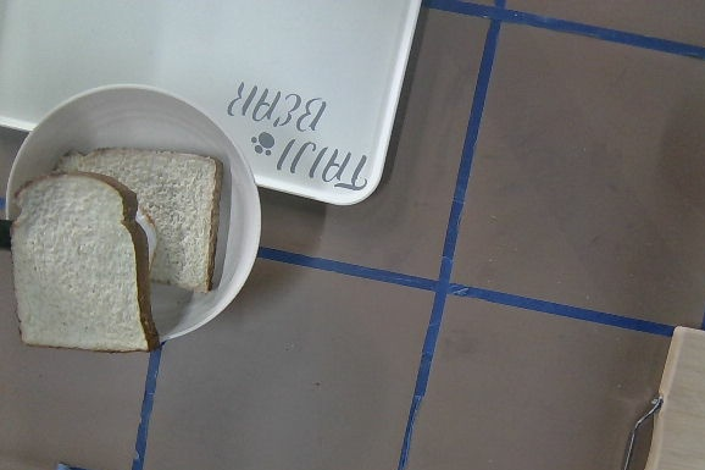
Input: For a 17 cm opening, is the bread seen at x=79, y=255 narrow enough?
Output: Yes
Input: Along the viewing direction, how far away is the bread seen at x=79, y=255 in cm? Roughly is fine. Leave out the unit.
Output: 40
